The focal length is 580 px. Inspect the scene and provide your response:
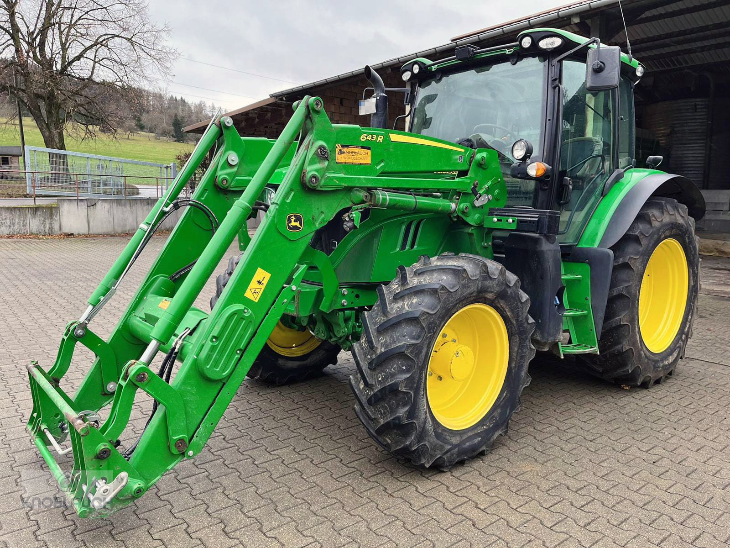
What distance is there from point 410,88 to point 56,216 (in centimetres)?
1460

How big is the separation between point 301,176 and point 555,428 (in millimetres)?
2335

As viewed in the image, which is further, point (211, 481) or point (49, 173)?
point (49, 173)

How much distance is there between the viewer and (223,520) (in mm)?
2660

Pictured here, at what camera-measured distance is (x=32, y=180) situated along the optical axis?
16.9 m

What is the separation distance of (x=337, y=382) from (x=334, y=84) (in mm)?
9512

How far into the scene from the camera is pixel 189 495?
113 inches

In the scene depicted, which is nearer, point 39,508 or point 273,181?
point 39,508

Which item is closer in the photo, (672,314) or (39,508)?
(39,508)

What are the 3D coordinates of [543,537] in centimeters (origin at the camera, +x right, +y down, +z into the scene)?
(79, 117, 257)

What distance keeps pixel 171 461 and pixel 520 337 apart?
2002 mm

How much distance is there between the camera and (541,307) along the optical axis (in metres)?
3.72

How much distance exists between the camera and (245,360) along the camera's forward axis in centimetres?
267

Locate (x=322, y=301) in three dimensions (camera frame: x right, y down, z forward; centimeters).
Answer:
(-24, 16, 332)

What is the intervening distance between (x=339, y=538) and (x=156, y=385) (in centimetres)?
104

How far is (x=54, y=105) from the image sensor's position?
2392 centimetres

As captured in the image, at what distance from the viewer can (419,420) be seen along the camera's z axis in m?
2.95

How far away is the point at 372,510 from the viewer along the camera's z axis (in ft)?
9.06

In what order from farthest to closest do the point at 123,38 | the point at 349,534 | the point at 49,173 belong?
1. the point at 123,38
2. the point at 49,173
3. the point at 349,534

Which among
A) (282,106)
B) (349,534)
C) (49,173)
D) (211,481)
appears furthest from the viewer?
(49,173)

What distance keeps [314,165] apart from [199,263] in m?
0.73

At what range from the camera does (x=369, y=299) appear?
357 cm

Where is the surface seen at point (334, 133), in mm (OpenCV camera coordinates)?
(-153, -712, 2924)
